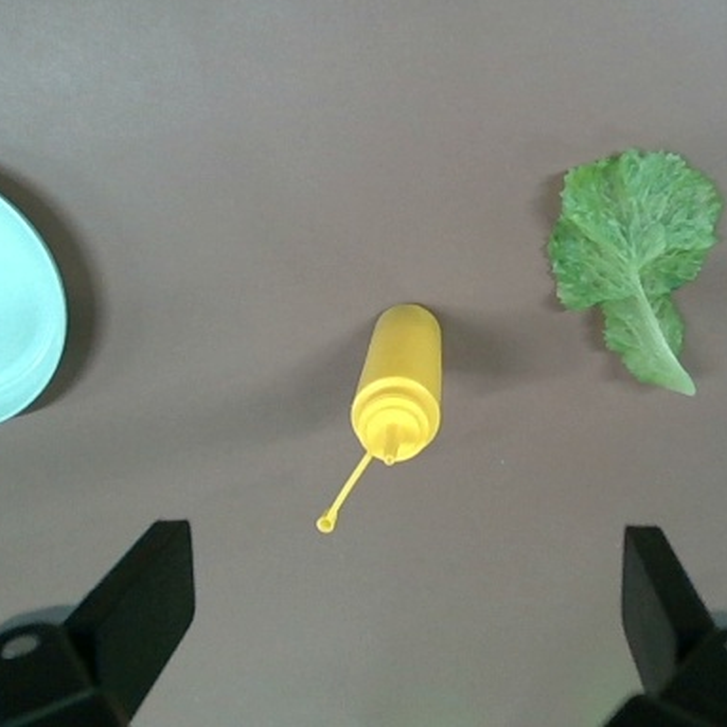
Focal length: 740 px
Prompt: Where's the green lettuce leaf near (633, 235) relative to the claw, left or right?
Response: Right for the green lettuce leaf near (633, 235).

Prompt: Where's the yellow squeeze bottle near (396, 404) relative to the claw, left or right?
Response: Left for the yellow squeeze bottle near (396, 404).

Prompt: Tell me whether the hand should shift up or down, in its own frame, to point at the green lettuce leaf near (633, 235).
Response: Move up.

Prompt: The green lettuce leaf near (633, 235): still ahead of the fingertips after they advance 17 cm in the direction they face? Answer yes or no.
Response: yes

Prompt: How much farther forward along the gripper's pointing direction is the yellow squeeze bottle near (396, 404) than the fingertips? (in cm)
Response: Roughly 21.6 cm ahead of the tips.

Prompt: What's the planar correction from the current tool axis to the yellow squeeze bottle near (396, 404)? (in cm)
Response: Go 2.2 cm left and 3.2 cm down.

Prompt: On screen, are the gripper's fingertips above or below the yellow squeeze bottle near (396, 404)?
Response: The gripper's fingertips appear below the yellow squeeze bottle near (396, 404) in the image.

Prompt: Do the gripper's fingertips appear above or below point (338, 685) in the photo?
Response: In the photo, the gripper's fingertips are above point (338, 685).

